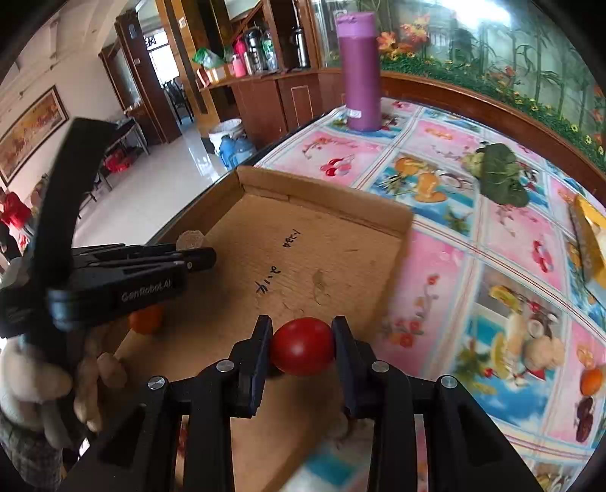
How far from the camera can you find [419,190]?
0.783ft

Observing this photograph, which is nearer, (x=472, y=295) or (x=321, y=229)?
(x=472, y=295)

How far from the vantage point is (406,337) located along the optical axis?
152 millimetres

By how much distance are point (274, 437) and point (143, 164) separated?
3.592 meters

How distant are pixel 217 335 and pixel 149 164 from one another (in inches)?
130.62

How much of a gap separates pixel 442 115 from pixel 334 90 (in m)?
0.982

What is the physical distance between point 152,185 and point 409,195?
2.569 metres

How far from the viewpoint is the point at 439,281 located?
0.171 metres

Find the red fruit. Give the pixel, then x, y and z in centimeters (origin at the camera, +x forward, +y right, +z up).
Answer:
[302, 350], at (10.1, 0.1, -4.1)

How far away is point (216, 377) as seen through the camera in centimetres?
6.7

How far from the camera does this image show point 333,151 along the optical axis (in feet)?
1.032

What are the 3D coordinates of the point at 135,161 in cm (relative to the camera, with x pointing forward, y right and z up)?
(278.8, -263.9, 161.1)

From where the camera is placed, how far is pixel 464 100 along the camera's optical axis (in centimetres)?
66.5

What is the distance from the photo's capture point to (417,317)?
15.9 centimetres

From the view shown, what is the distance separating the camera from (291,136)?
351mm

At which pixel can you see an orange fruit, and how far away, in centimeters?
[146,320], 16.3 centimeters

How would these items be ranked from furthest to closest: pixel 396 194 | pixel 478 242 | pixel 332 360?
pixel 396 194, pixel 478 242, pixel 332 360

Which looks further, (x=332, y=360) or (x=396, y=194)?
(x=396, y=194)

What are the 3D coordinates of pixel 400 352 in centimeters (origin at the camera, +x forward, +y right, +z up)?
(14.7, 7.3, -6.6)
